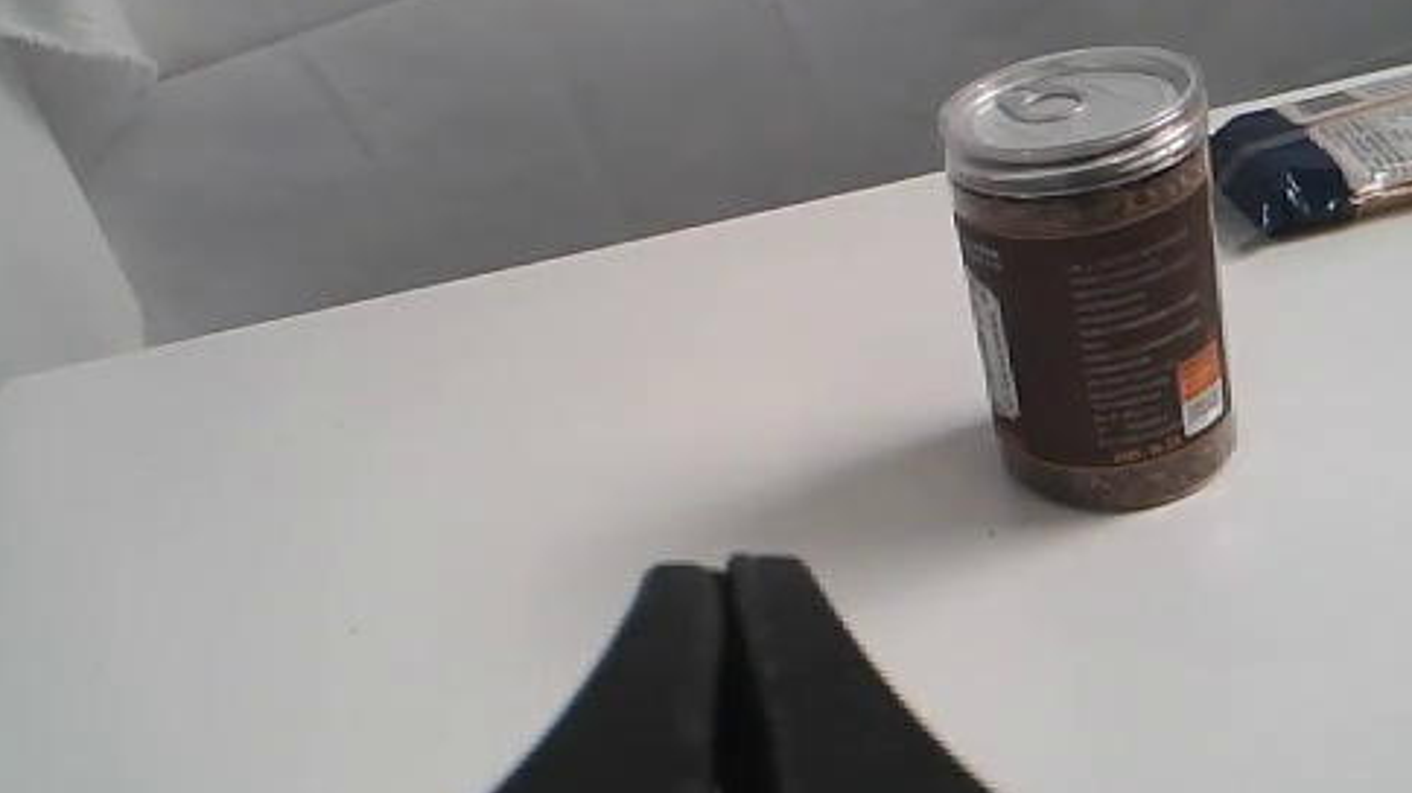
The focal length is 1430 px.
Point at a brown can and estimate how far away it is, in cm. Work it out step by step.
Position in the image: (1089, 275)
Endpoints: (1068, 53), (1106, 509)
Size in pixels = √((1106 - 1068)² + (509 - 53)²) = 458 px
Real size ≈ 13.1 cm
Distance from the camera = focal length · real size / size in pixels = 1430 · 13.1 / 458 = 40.9 cm
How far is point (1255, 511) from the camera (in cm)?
40.4
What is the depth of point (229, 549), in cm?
53.1
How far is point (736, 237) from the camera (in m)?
0.648
